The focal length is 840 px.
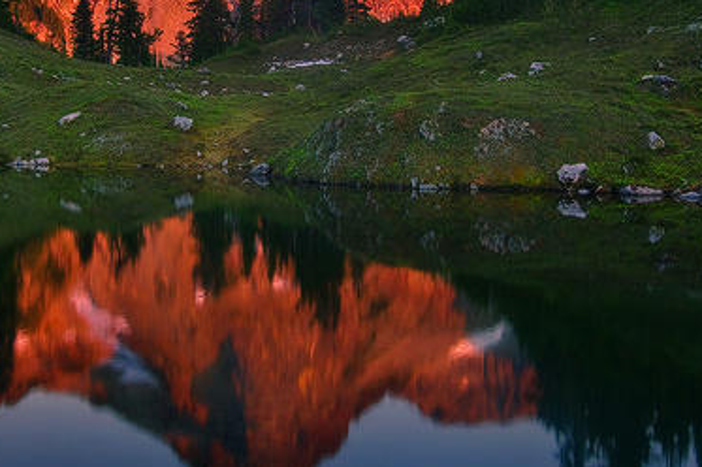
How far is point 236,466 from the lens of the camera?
15.6 meters

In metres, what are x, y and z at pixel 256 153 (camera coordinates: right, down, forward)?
(-8.55, -7.19, 74.20)

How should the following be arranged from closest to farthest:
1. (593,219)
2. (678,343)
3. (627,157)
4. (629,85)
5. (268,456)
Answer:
1. (268,456)
2. (678,343)
3. (593,219)
4. (627,157)
5. (629,85)

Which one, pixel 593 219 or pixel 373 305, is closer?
pixel 373 305

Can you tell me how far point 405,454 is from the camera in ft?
54.6

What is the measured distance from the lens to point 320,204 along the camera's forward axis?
52.4 meters

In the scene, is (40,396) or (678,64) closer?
(40,396)

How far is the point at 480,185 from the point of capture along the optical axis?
5791 centimetres

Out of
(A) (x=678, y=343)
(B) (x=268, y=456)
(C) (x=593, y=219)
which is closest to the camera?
(B) (x=268, y=456)

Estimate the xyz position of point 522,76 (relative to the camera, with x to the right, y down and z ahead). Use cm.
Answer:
(1440, -1372, 7439)

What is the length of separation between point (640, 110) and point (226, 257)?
38.7m

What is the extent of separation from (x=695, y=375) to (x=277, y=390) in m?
9.48

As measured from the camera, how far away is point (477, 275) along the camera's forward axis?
103 feet

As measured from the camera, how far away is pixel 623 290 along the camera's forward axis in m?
29.0

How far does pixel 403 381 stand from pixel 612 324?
7.34m

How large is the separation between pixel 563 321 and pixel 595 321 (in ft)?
2.82

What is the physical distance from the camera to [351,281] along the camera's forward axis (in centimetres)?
3047

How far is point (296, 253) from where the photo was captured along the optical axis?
118 feet

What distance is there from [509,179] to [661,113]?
13.5m

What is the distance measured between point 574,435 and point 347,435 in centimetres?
440

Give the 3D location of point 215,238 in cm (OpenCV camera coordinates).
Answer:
(-649, 19, 3942)

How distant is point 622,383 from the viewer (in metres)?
20.3

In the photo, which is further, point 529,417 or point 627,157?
point 627,157
